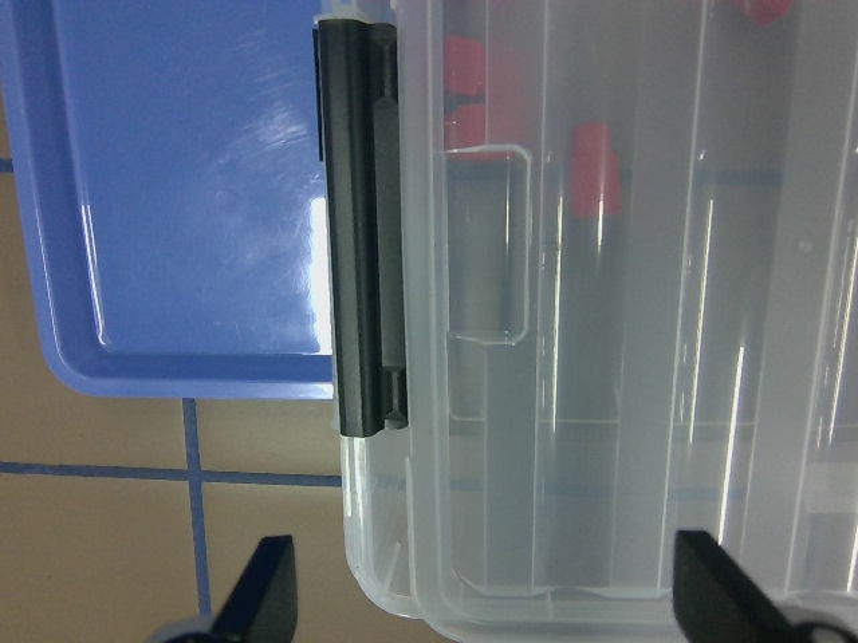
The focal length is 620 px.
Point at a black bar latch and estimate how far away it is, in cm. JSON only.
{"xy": [355, 52], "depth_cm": 24.3}
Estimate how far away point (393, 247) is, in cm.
26.9
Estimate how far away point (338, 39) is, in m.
0.241
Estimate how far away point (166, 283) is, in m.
0.449
